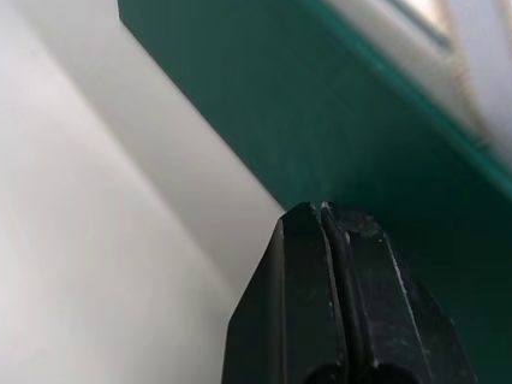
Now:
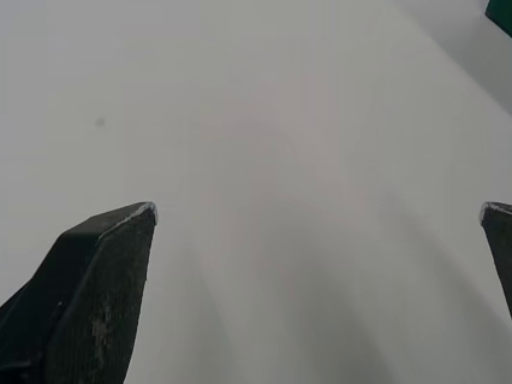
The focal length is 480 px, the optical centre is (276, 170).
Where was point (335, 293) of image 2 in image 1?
out of view
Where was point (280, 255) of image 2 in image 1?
out of view
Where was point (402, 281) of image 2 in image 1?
out of view
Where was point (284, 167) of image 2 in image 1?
out of view
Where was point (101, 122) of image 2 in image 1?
out of view
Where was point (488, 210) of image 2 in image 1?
on the gripper
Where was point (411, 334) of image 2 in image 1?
out of view
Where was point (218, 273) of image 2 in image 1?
out of view
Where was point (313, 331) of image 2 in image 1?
out of view
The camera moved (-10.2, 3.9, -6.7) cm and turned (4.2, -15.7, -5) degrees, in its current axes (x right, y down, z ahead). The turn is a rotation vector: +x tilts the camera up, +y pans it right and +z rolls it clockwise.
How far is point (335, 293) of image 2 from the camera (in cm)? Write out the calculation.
Same point in image 1: out of view, so can't triangulate
Depth ≈ 13.6 cm
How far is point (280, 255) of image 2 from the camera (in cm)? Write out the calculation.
Same point in image 1: out of view, so can't triangulate
Depth ≈ 14.2 cm
